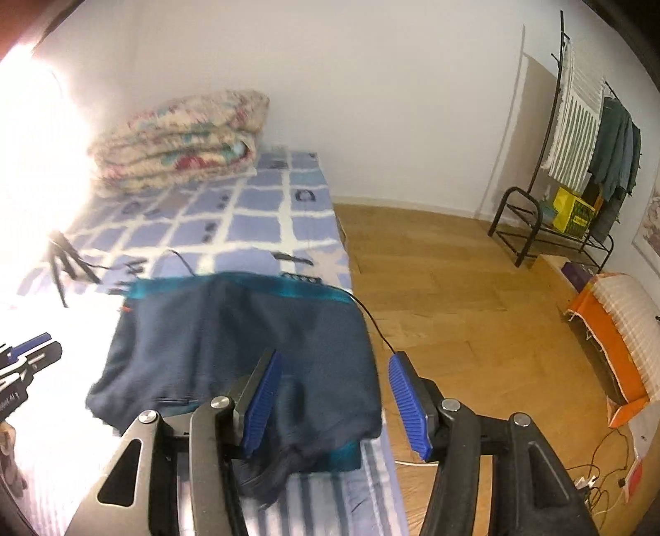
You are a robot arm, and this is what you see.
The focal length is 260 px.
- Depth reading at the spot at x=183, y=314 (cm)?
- Estimated at 23.5cm.
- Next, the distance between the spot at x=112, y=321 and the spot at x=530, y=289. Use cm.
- Straight line: 160.8cm.
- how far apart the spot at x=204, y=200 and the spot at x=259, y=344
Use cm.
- Looks like 57.0cm.
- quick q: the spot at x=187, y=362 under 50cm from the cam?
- yes
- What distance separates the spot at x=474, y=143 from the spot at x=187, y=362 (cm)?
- I'd say 193.0cm.
